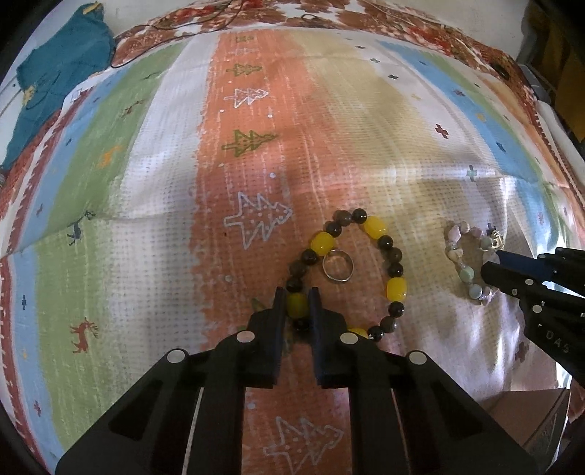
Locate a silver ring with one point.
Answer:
[338, 266]

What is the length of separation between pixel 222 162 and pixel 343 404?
6.69 inches

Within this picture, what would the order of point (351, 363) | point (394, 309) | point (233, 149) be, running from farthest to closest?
point (233, 149) > point (394, 309) > point (351, 363)

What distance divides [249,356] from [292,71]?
27.1cm

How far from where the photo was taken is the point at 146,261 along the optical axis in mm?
114

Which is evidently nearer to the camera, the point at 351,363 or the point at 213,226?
the point at 351,363

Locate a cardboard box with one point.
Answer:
[530,420]

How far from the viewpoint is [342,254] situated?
0.128 meters

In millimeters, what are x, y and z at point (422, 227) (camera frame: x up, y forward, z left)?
(9, 136, -86)

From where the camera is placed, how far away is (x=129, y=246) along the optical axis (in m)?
0.115

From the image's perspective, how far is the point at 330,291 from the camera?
0.120 meters

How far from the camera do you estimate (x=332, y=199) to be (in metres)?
0.141

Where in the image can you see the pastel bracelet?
(466, 272)

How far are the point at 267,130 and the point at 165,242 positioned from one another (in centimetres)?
11.3

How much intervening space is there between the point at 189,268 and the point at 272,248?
0.050 m

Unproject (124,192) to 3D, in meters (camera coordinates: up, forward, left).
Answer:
(0.037, 0.130, 0.130)

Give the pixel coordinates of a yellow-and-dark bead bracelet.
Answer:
[397,289]

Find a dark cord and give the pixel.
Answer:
[146, 51]

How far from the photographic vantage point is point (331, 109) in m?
0.176

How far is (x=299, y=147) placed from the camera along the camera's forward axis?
0.507 feet

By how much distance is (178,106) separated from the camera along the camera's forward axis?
17.1 cm

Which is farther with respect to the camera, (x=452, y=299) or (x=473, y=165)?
(x=473, y=165)

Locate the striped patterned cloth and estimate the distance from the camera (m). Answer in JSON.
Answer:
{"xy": [146, 183], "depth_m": 0.135}
